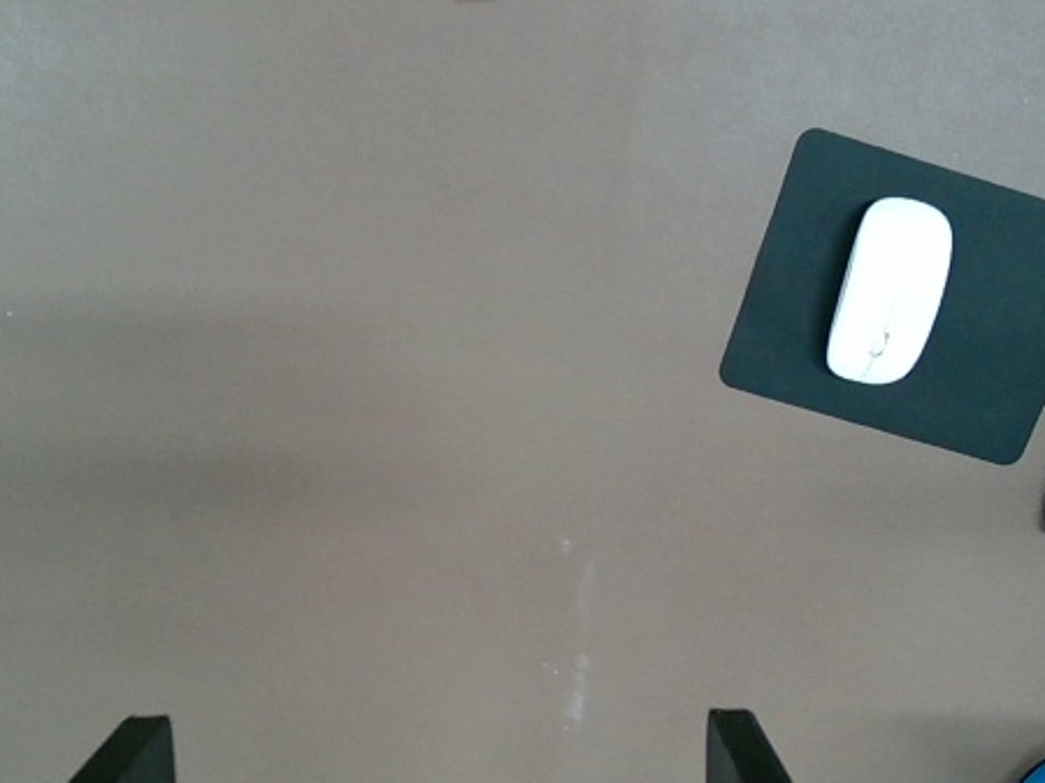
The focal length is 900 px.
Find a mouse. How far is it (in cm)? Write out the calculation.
Location: (895, 279)
Opposite edges: (865, 382), (917, 201)
Apparent span = √((917 - 865)² + (382 - 201)²) = 188 px
Physical span ≈ 10.9 cm
Depth = focal length × physical span / apparent span = 900 × 10.9 / 188 = 52.2 cm
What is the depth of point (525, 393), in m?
0.563
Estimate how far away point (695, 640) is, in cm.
60.5
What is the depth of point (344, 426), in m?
0.568
